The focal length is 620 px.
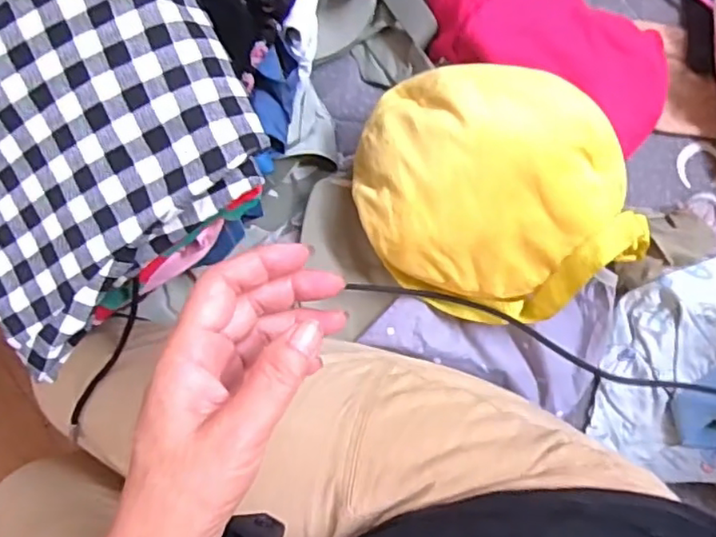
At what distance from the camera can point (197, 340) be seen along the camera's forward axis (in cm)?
28.3

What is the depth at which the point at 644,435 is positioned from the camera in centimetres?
49.2

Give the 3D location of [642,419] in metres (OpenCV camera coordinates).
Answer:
(0.226, 0.119, 0.491)

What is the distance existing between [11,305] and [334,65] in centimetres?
31.3

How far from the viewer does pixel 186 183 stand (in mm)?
346

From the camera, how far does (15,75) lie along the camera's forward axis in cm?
34.4

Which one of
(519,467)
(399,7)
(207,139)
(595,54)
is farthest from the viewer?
(399,7)

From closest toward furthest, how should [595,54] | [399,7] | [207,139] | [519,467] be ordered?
[207,139], [519,467], [595,54], [399,7]

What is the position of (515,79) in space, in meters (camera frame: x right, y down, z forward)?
(0.104, -0.125, 0.409)

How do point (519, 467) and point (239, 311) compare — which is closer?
point (239, 311)

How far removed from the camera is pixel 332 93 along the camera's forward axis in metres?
0.534

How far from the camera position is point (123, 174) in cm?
35.1

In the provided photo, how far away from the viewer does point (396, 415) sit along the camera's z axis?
41.2 cm

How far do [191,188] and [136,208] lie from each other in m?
0.036

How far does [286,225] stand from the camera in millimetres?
539

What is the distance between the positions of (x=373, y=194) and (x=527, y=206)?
0.111 metres

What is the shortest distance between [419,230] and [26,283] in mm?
254

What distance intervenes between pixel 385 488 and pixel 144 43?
299mm

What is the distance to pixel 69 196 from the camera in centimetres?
35.7

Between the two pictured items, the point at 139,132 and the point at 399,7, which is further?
the point at 399,7

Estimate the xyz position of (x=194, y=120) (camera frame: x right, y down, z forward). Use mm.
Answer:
(-91, -83, 345)

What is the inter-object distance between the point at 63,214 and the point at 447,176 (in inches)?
9.38

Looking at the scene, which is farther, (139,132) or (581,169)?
(581,169)
